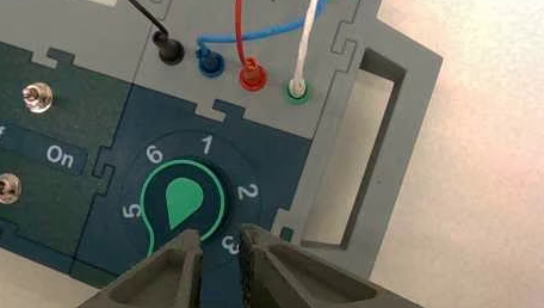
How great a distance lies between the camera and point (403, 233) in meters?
0.33

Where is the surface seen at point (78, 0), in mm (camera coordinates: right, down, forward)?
(-109, -86, 271)

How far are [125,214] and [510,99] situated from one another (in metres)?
0.24

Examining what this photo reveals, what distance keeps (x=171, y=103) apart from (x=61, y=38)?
0.07m

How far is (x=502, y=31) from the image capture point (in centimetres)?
33.4

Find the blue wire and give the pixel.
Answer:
[269, 32]

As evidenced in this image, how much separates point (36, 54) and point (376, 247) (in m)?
0.21

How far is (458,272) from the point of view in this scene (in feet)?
1.06

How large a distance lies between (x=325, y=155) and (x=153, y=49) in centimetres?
10.7

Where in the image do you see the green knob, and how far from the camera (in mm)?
[179, 205], 241 mm

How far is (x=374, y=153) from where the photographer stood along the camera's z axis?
26.9 cm

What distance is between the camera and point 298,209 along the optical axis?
26.1 centimetres

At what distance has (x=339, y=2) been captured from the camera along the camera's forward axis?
10.52 inches

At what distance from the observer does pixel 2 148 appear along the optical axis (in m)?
0.27

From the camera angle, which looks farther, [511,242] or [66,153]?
[511,242]

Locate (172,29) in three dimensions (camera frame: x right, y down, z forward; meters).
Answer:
(-0.054, -0.067, 0.268)

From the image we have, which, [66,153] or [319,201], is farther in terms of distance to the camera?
[319,201]

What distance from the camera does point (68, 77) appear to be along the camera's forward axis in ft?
0.88

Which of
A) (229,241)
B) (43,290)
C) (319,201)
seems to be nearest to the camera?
(229,241)
